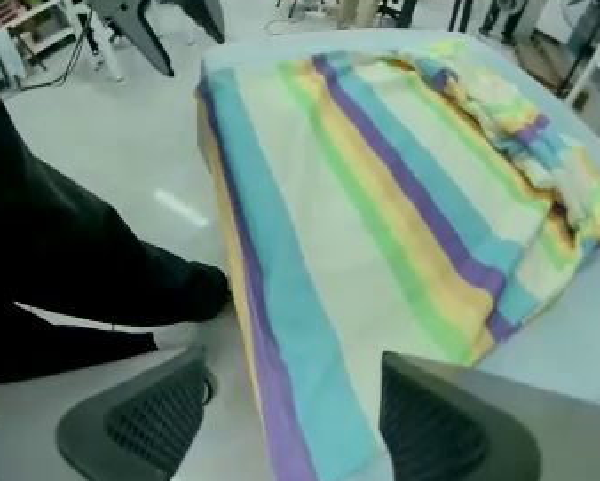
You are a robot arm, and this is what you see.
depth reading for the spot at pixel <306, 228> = 0.20 m.
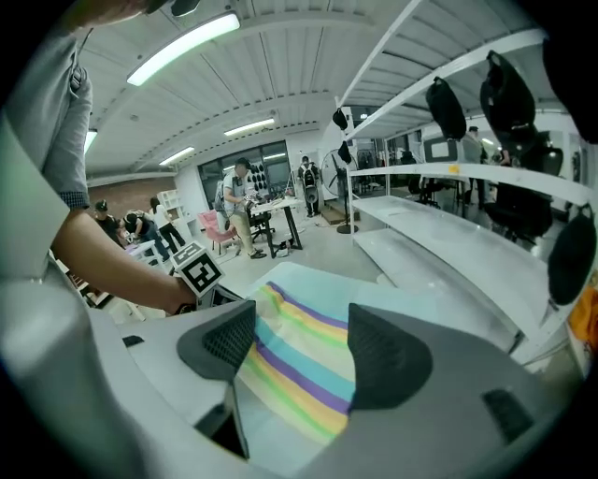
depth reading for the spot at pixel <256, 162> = 4.43 m.
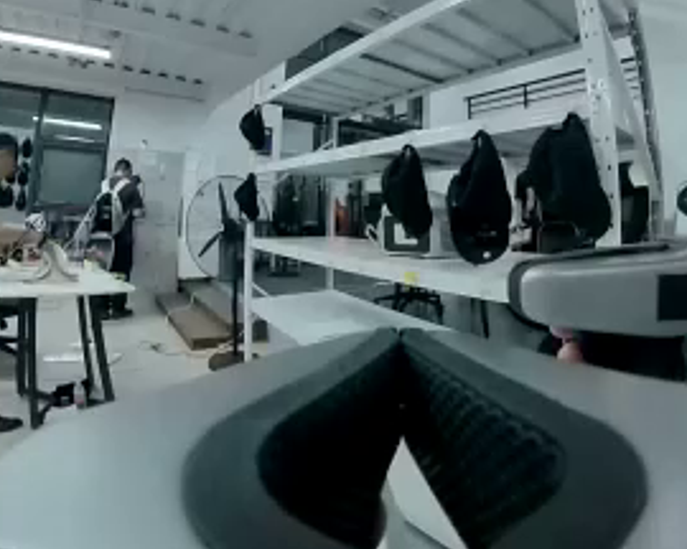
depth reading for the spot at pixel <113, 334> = 2.83 m.
